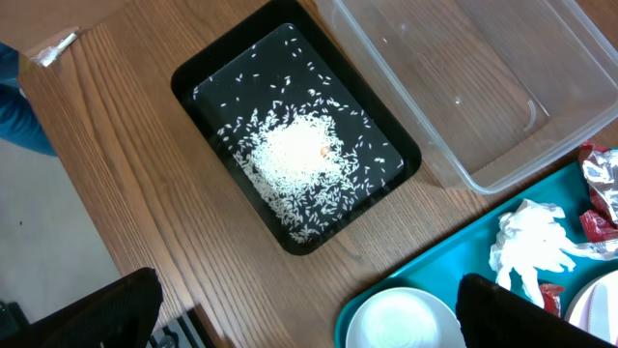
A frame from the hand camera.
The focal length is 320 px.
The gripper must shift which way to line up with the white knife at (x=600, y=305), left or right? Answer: right
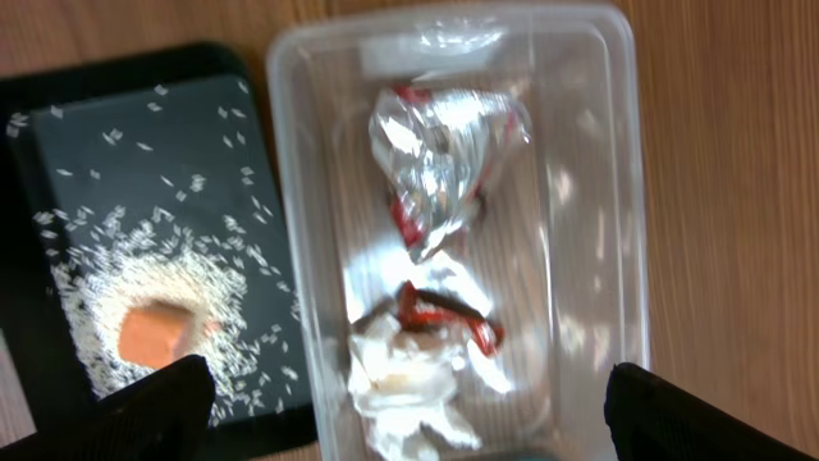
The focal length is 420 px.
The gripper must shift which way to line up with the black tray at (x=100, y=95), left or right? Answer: left
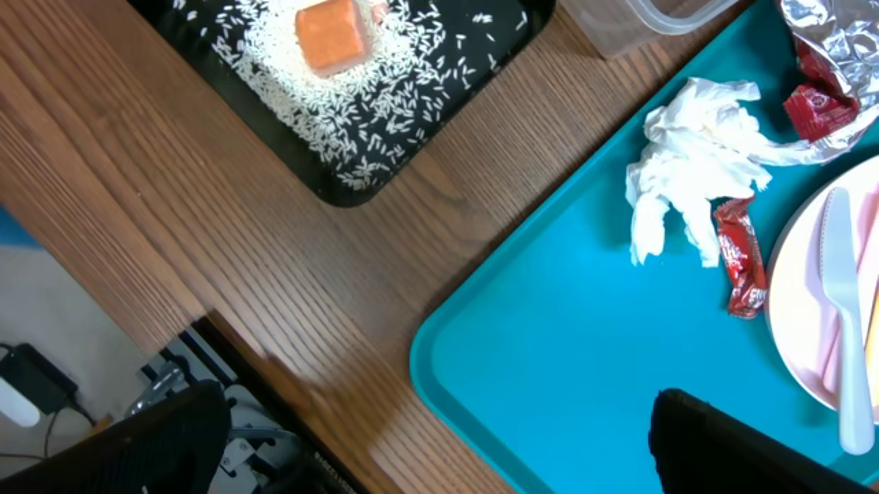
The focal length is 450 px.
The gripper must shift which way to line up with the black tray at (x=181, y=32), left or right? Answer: left
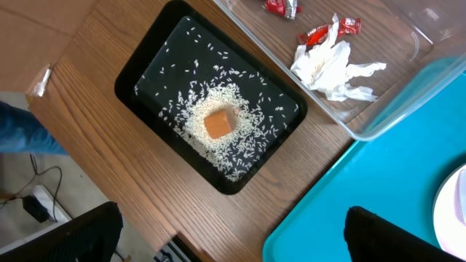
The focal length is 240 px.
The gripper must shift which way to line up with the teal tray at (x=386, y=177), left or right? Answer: right
